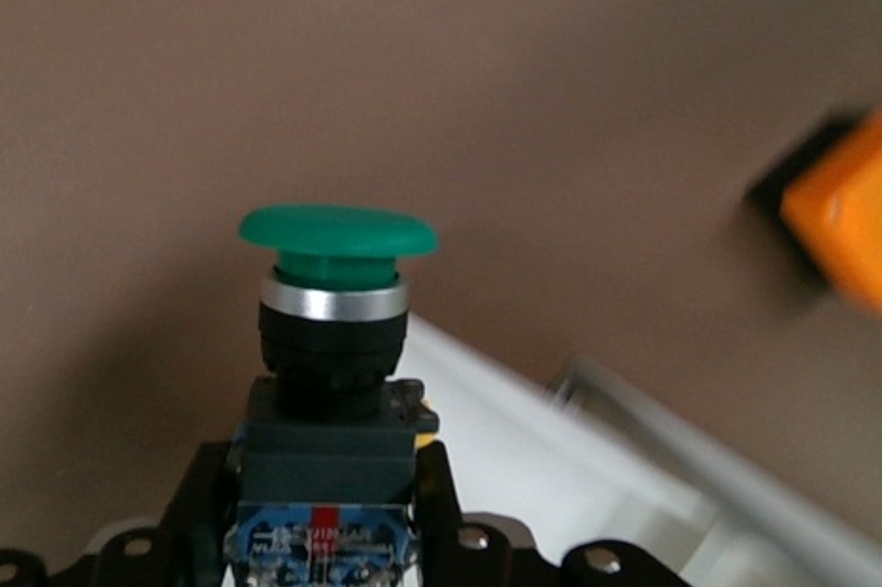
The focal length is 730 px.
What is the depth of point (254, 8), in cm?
37.1
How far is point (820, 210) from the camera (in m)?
0.37
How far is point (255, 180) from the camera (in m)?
0.39
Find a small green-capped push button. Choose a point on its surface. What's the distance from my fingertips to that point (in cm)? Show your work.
Where the fingertips would meet: at (320, 478), depth: about 16.4 cm
Small green-capped push button: at (337, 248), depth: about 13.4 cm
Ahead = object depth - fingertip depth = 13.4 - 16.4 = -3.0 cm
Right of the fingertips: about 0.5 cm
Down from the fingertips: about -5.3 cm
Distance = sqrt(ahead^2 + right^2 + down^2) = sqrt((-3.0)^2 + 0.5^2 + (-5.3)^2) = 6.1 cm
